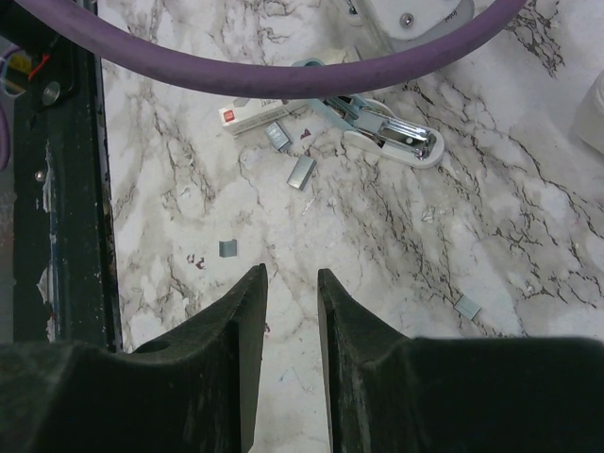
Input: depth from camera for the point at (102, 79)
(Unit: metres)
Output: Estimated at 0.416 metres.
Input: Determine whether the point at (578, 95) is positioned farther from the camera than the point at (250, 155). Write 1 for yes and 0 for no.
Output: 0
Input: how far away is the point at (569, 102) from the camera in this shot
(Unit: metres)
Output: I'd estimate 0.226 metres.
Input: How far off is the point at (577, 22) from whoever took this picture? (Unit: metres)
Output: It's roughly 0.233 metres from the lens.
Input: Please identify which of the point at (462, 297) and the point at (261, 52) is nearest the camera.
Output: the point at (462, 297)
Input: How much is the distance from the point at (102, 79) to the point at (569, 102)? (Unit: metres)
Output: I get 0.447 metres.
